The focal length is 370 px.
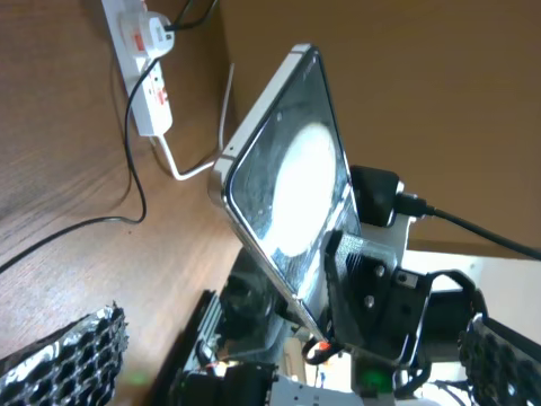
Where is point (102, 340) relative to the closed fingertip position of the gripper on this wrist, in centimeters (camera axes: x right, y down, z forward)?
(-4.6, -0.2, -0.7)

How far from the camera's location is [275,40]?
0.784 m

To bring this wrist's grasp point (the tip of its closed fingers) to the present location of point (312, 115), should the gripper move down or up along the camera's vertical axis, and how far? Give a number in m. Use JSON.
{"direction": "up", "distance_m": 0.067}

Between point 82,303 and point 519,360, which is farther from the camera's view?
point 82,303

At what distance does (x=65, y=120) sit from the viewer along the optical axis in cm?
38.9

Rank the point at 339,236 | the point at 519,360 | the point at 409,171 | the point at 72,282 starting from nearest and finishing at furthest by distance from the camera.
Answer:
the point at 519,360, the point at 339,236, the point at 72,282, the point at 409,171

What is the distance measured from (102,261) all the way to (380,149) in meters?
0.622

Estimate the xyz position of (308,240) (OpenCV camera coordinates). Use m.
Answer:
(0.018, 0.017, 0.166)

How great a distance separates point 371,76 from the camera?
758 millimetres

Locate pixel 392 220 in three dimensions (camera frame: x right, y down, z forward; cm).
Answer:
(9.2, 1.3, 26.7)

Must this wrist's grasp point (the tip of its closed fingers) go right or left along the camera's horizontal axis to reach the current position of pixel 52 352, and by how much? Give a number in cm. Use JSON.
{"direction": "left", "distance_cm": 4.8}

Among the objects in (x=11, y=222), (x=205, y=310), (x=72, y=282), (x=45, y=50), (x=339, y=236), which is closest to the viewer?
(x=339, y=236)

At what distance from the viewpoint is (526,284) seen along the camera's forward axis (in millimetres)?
2619

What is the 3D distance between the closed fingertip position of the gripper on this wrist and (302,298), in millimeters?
85

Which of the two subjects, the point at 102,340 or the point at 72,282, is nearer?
the point at 102,340

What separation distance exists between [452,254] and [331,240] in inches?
33.21

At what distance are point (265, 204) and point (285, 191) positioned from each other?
1.3cm

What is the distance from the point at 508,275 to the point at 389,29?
8.692ft

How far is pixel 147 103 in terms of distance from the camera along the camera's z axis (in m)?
0.486

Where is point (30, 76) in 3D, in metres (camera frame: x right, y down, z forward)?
(-0.216, -0.115, 0.349)

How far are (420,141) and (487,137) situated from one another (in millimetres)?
137

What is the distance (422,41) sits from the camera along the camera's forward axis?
701mm

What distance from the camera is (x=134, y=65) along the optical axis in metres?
0.465

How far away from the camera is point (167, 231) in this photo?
23.02 inches

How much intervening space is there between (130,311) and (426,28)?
2.340 ft

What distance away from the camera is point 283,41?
0.780 meters

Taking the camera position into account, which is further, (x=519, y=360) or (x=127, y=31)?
(x=127, y=31)
